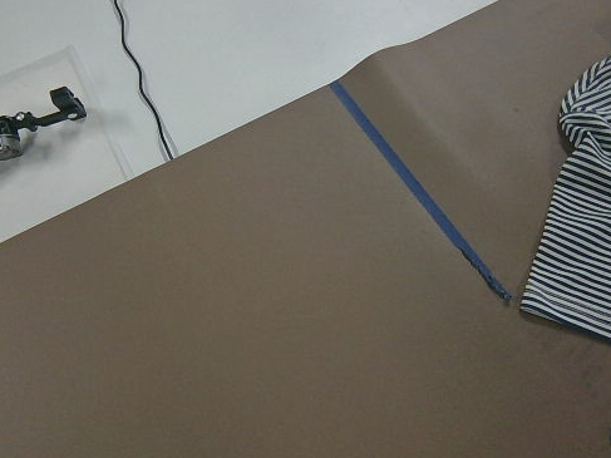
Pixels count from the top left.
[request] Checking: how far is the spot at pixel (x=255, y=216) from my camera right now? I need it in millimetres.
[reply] About 491 mm.
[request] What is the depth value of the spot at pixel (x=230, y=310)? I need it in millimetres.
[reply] About 455 mm.
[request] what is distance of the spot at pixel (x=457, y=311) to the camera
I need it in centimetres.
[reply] About 44.6 cm.
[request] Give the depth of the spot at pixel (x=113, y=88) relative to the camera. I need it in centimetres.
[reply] About 69.8 cm.
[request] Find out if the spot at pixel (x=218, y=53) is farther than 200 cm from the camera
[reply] No.
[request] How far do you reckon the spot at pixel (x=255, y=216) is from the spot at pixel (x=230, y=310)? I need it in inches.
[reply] About 3.3 in.
